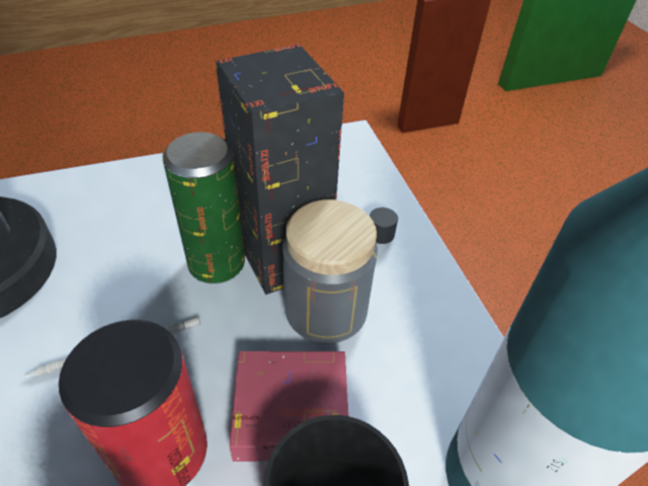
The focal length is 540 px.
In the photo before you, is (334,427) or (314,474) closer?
(334,427)

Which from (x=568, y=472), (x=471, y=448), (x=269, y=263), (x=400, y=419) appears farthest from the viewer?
(x=269, y=263)

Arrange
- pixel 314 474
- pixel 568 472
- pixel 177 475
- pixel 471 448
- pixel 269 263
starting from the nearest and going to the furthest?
pixel 568 472 < pixel 471 448 < pixel 177 475 < pixel 314 474 < pixel 269 263

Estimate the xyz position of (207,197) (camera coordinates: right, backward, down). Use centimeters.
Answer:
(-8.9, -40.8, -3.4)

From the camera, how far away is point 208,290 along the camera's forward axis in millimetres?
484

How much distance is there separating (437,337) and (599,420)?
0.766 ft

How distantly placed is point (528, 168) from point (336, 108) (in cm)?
175.7

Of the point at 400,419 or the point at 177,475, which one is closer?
the point at 177,475

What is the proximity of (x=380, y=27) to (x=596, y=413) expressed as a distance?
2.701 m

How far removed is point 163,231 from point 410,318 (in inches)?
10.01

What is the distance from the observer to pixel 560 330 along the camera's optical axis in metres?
0.219

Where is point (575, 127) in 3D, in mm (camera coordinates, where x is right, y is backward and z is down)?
(1005, -2145, -463)

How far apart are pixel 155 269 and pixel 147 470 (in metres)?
0.213

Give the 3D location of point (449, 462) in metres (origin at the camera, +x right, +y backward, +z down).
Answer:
(0.087, -0.375, 0.153)

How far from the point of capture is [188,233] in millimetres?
439

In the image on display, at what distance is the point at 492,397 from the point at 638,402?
9.0cm

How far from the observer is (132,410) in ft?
0.912

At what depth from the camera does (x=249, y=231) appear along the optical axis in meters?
0.459

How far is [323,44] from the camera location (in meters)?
2.534

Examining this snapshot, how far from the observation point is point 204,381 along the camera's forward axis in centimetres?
42.3

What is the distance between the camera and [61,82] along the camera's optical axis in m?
2.233

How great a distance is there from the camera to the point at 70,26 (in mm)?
2388

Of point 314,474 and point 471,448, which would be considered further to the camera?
point 314,474
